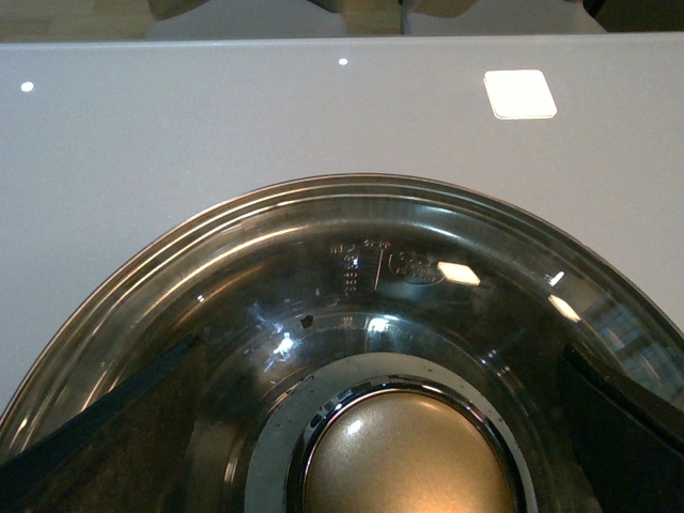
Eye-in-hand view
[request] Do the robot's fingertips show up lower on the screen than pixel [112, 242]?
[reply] yes
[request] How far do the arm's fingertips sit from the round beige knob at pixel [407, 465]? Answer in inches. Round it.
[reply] 1
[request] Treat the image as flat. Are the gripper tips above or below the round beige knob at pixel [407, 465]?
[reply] above
